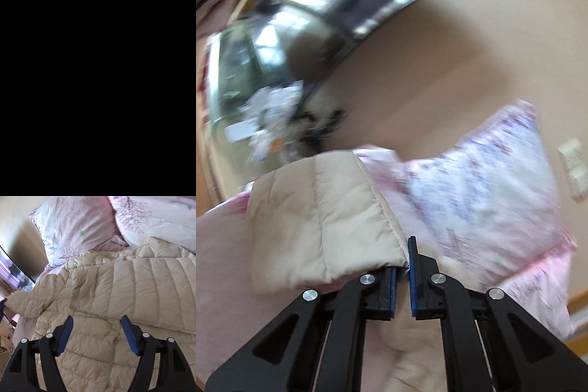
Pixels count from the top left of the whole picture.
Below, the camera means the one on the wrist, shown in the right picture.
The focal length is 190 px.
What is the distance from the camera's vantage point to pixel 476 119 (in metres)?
0.463

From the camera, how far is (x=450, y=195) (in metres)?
0.435

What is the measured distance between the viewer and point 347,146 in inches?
26.66

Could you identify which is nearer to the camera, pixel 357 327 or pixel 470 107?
pixel 357 327

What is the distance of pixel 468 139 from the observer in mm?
459

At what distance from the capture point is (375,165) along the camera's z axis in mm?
405

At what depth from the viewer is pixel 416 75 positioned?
0.474 m

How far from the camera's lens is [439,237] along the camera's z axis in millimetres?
463

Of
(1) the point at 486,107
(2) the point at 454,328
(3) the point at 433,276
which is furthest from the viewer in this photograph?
(1) the point at 486,107

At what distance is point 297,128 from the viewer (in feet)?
1.903

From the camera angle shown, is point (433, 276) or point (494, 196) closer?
point (433, 276)

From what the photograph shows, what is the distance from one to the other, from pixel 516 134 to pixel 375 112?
438 millimetres

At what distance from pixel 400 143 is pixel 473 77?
0.318 metres

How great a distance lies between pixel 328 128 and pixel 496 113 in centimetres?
57.4

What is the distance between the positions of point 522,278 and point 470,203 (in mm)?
344

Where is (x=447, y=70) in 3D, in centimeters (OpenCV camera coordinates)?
(15.8, -37.1, 44.0)

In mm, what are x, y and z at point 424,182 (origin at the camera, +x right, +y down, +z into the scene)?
(80, -35, 457)
